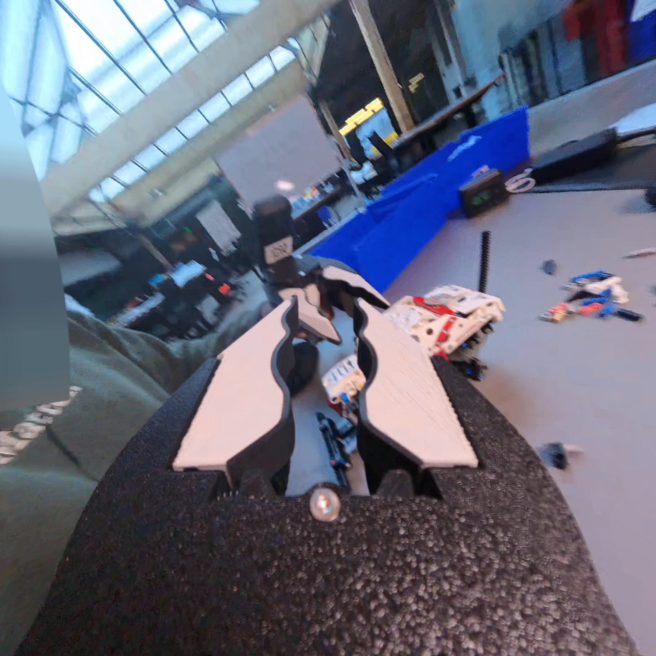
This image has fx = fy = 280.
### What's the range from the camera to the point at <444, 396>?
Around 0.080 metres

### What's the range from the camera to the point at <571, 299>?
Around 0.262 metres

### What's the range from the camera to the point at <436, 225>?
Around 0.577 metres

